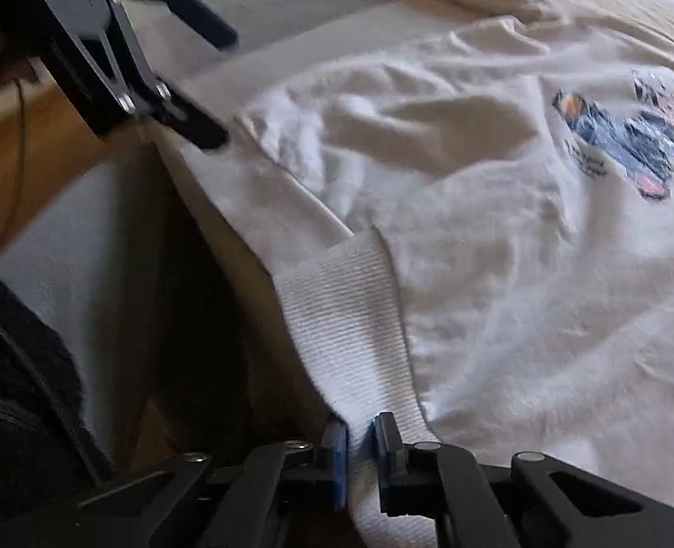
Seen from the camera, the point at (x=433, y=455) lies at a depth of 0.091 m.
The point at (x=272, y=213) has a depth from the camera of 0.254 m.
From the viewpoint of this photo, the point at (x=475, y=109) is 0.282 m away.
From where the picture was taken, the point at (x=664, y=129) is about 0.276 m away.
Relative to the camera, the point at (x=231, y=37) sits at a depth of 0.282 m.
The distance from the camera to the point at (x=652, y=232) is 0.217 m.
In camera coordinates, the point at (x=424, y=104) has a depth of 0.298 m.
